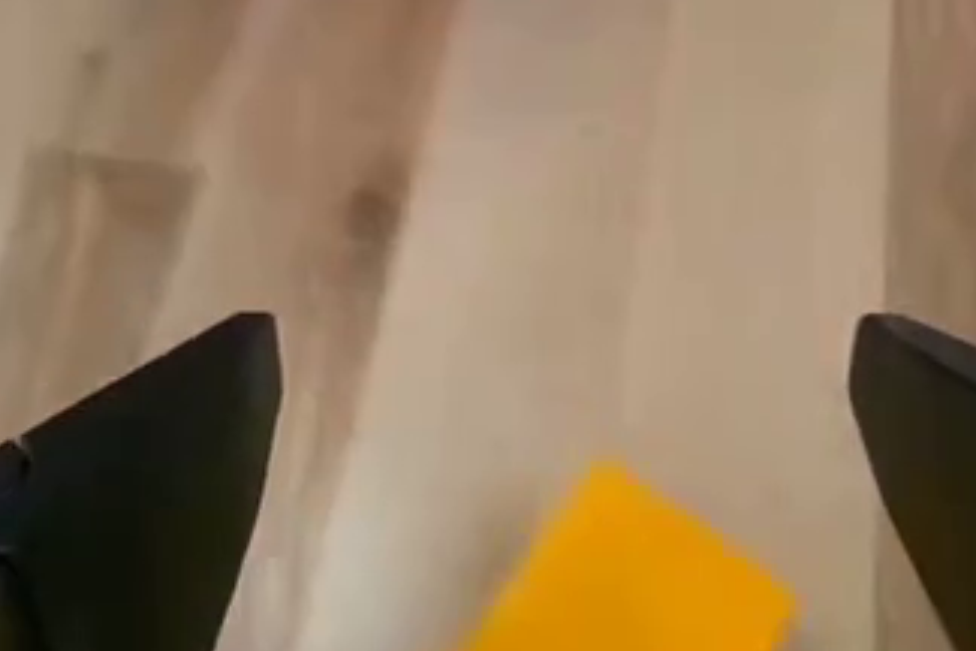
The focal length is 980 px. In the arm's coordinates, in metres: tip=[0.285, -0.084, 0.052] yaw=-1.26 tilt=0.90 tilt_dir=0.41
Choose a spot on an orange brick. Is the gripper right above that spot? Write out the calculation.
Orange brick: at (619, 607)
Going straight down, the gripper lands at: (593, 496)
Error right in the image ~ 0.003 m
Error up in the image ~ -0.021 m
Image right, in the arm's axes = (cos(yaw), sin(yaw)) = (cos(-1.26), sin(-1.26)) = (0.306, -0.952)
Image up, in the arm's axes = (-sin(yaw), cos(yaw)) = (0.952, 0.306)
Move = error right * image right + error up * image up = 0.003 * (0.306, -0.952) + (-0.021) * (0.952, 0.306) = (-0.019, -0.009) m
Target = tip + move = (0.285, -0.084) + (-0.019, -0.009) = (0.266, -0.093) m
Distance to move = sqrt((-0.019)**2 + (-0.009)**2) = 0.021 m
Lined up (within 0.02 m)? 0.021 >= 0.02, so no
